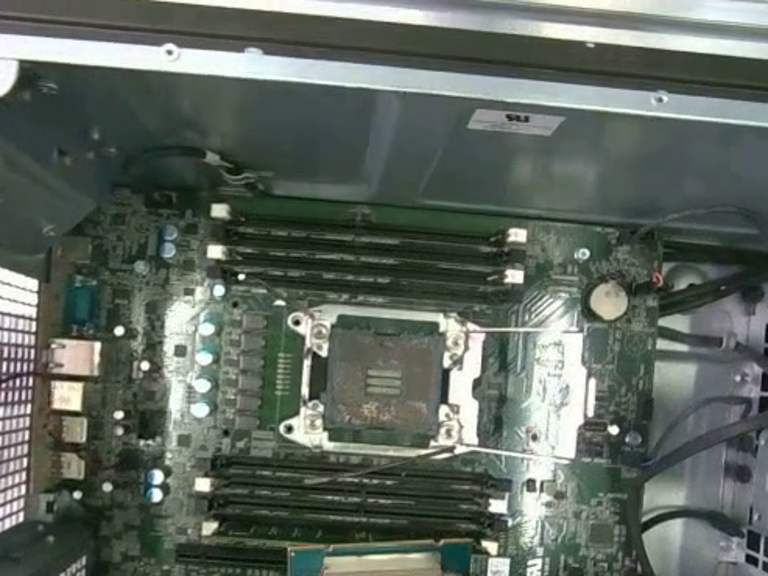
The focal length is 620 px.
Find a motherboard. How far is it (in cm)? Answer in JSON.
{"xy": [287, 371], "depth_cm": 32.2}
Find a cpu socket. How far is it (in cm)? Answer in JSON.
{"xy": [391, 374], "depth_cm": 32.1}
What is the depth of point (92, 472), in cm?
31.3
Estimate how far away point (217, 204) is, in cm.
30.2
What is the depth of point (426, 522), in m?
0.323
